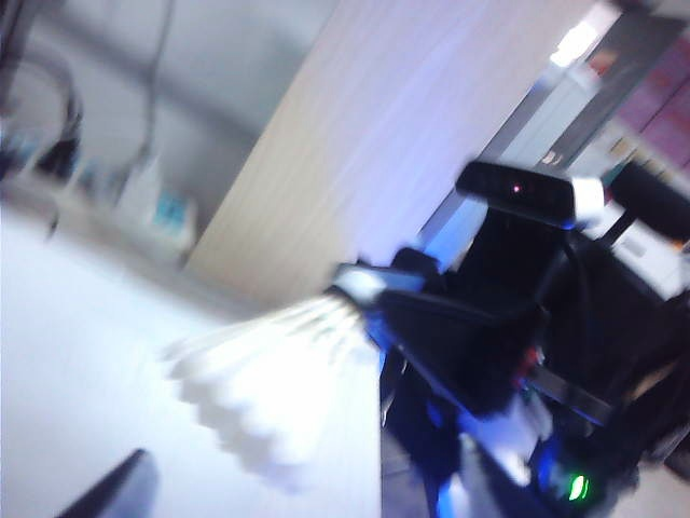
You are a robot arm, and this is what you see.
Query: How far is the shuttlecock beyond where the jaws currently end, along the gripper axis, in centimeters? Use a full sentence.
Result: The forward offset of the shuttlecock from the gripper's fingertips along the gripper's pointing direction is 5.1 centimetres.
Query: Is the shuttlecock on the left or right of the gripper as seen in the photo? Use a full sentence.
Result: The lateral correction needed for the shuttlecock is to the left.
